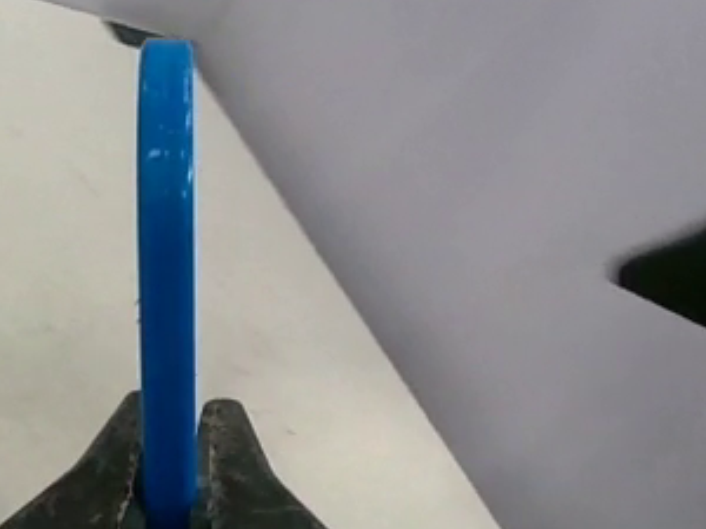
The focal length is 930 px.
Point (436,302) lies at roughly 36.8 inches from the camera.
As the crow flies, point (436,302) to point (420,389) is 3.5 inches.
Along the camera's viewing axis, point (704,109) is 32.5 inches out.
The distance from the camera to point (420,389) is 37.1 inches.
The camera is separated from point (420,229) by 37.1 inches.
